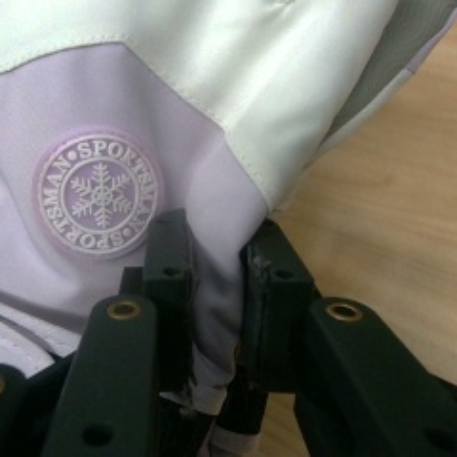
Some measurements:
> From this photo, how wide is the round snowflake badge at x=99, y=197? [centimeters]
Looks like 2.7 cm.
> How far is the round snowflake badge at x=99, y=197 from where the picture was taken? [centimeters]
It's about 8.9 cm away.
